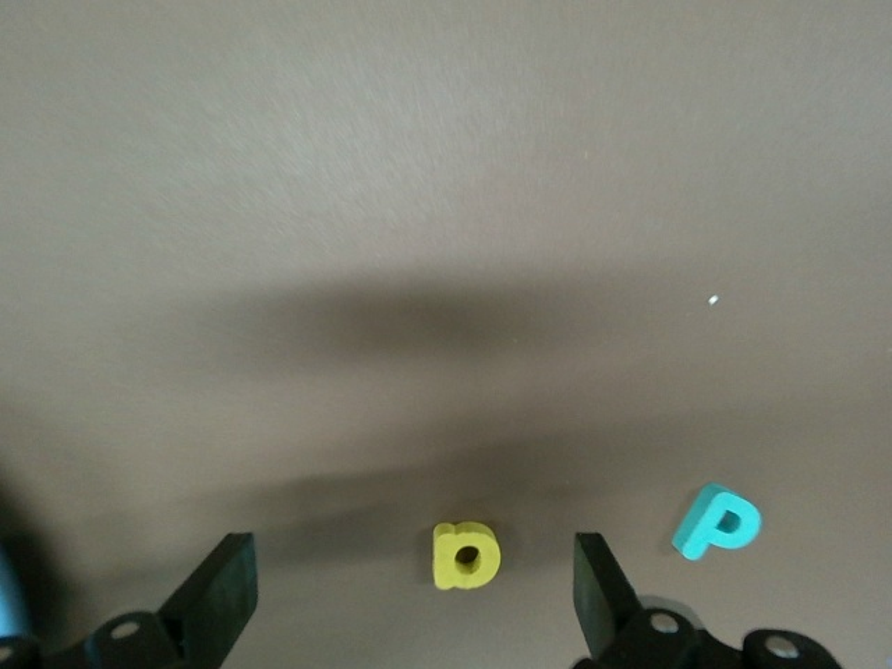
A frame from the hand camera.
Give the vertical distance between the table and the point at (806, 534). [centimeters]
It's 0.0 cm up.
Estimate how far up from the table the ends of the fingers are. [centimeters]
The tips are 3.7 cm up.
